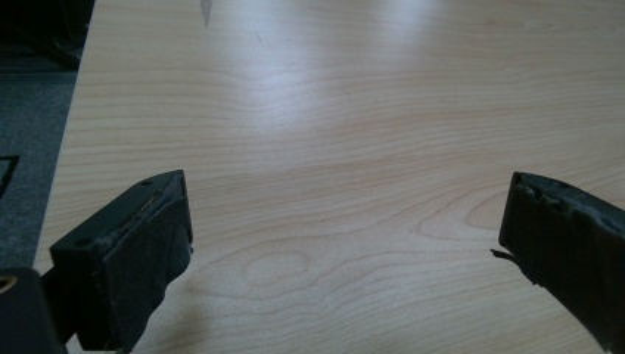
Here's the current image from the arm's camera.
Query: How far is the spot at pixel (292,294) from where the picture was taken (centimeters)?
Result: 11.6 centimeters
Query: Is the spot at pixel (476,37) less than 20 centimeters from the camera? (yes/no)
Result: no
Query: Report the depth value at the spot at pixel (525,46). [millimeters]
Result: 321 millimeters
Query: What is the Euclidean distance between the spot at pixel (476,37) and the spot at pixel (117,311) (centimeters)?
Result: 35.8 centimeters
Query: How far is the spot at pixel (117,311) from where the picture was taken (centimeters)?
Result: 6.0 centimeters
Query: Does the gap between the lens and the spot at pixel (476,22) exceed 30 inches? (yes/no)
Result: no
